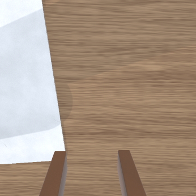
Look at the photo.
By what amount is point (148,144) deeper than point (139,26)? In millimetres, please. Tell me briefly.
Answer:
62 mm farther.
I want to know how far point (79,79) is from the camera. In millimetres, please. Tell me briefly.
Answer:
Maybe 283 mm.
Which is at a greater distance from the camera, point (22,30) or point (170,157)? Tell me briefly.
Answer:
Point (170,157) is further away.
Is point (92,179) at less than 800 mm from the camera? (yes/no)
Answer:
yes
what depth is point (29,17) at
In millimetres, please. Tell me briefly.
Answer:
Roughly 252 mm from the viewpoint.
